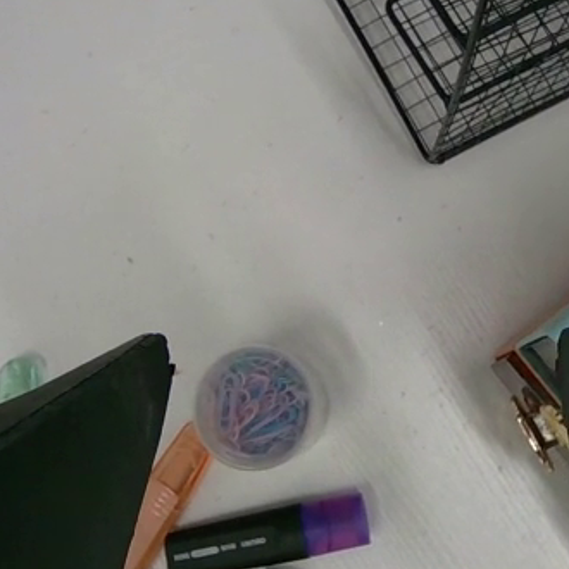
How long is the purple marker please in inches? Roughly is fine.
4 in
